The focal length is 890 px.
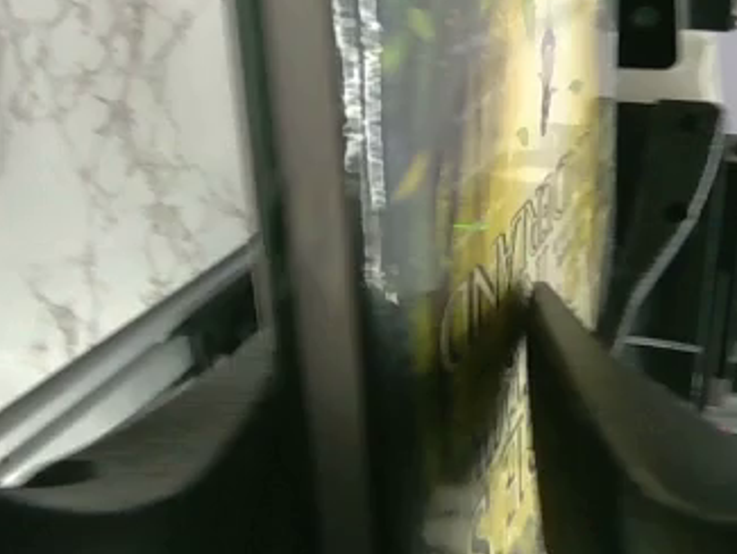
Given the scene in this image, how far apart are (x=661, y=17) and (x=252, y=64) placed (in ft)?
0.796

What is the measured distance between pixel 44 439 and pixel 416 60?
437 mm

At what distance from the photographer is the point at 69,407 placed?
49.6cm

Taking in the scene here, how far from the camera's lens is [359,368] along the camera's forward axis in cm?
9.3

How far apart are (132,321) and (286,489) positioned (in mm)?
452

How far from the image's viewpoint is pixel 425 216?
0.334ft

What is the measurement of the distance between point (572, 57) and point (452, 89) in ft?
0.257

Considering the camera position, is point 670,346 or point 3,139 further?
point 3,139

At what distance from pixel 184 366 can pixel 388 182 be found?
510 millimetres

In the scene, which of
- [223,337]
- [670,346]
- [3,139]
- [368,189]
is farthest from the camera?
[223,337]

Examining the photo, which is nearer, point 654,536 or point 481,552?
point 654,536

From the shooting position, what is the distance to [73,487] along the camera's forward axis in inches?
2.91

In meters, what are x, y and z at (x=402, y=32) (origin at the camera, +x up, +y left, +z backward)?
(0.026, -0.004, -0.092)

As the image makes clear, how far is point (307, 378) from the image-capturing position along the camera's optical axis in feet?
0.312

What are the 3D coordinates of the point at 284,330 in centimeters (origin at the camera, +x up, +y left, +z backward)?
(-0.5, 0.8, -9.3)

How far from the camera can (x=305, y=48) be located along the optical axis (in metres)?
0.079

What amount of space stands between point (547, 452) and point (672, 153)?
17.6 centimetres

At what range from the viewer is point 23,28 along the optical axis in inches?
18.02

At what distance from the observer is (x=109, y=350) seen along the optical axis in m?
0.523

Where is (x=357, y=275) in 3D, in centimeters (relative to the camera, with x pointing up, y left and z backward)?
(0.0, 0.1, -8.9)

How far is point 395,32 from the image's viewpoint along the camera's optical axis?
9.0cm

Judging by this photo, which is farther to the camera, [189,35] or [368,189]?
[189,35]

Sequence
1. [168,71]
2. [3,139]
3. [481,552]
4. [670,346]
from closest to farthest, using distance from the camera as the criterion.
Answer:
1. [481,552]
2. [670,346]
3. [3,139]
4. [168,71]
